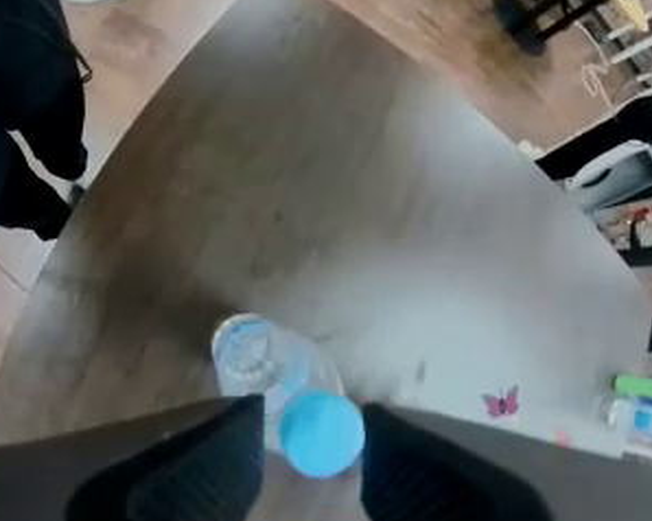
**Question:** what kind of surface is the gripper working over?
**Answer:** a brownish-grey tabletop

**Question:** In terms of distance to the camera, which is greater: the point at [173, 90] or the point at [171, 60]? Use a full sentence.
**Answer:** Of the point at [173, 90] and the point at [171, 60], the one farther from the camera is the point at [171, 60].

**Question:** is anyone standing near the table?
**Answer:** yes

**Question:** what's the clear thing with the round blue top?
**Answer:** a plastic bottle

